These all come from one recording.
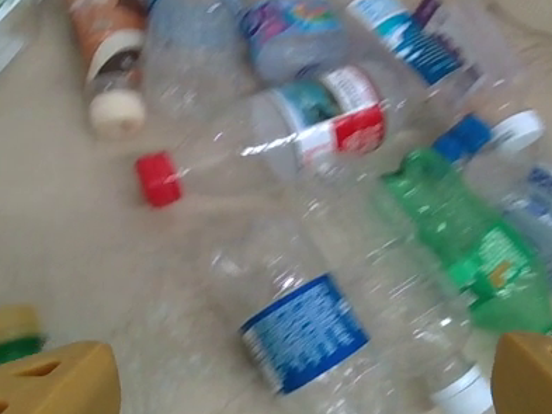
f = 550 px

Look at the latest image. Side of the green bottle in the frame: left.
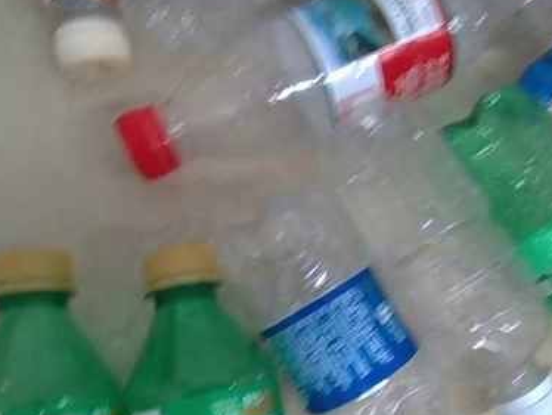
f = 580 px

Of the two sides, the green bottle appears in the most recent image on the left.
